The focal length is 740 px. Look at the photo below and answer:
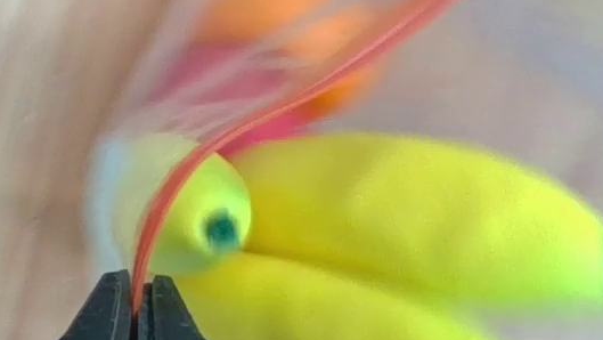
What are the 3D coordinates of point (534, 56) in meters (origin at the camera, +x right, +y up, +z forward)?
(0.156, 0.078, 0.565)

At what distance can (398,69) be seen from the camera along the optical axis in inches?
18.27

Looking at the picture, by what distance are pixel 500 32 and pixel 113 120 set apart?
304 mm

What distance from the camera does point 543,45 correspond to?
57.1 cm

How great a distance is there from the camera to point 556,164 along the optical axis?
1.962ft

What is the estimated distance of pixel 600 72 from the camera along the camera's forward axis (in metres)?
0.630

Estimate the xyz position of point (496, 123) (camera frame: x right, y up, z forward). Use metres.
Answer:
(0.126, 0.030, 0.539)

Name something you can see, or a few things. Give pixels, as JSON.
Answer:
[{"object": "bananas", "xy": [422, 216]}]

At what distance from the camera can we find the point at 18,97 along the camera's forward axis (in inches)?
11.52

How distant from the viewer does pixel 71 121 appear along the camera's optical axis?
31.1cm

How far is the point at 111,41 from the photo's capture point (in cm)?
32.3

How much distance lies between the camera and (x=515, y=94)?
1.815 feet
